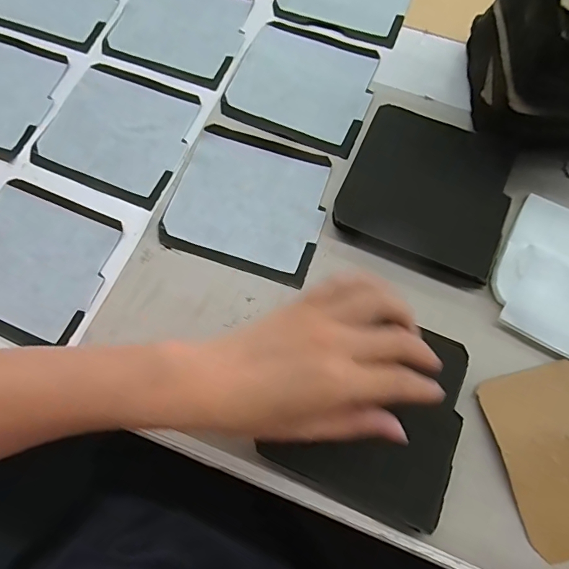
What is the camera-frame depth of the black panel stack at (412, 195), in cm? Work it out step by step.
Edge pixels: (353, 161), (505, 219)
Real size across the line of sight ≈ 14.3 cm
Apparent size = √((505 − 353)² + (219 − 161)²) = 163 px
Focal length ≈ 440 px
Distance from the camera = focal length × real size ÷ apparent size = 440 × 14.3 ÷ 163 = 38.6 cm
